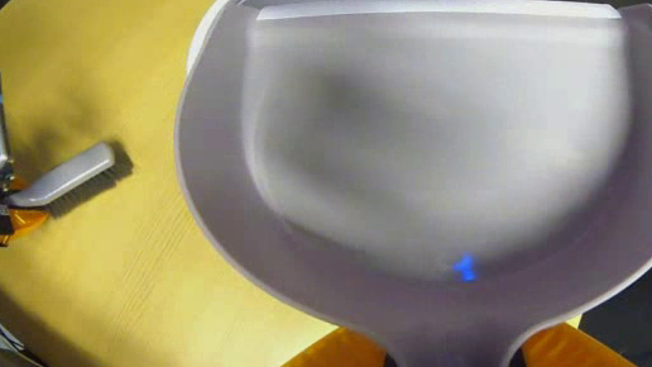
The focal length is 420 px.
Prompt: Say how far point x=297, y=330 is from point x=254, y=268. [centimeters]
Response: approx. 36.3 cm

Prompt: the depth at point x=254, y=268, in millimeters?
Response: approx. 132 mm

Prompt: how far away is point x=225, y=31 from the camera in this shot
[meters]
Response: approx. 0.166 m

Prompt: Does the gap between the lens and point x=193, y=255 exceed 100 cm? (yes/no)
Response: no

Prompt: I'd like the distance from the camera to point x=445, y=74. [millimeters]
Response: approx. 155 mm

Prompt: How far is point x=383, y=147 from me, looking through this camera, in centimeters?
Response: approx. 16.3 cm

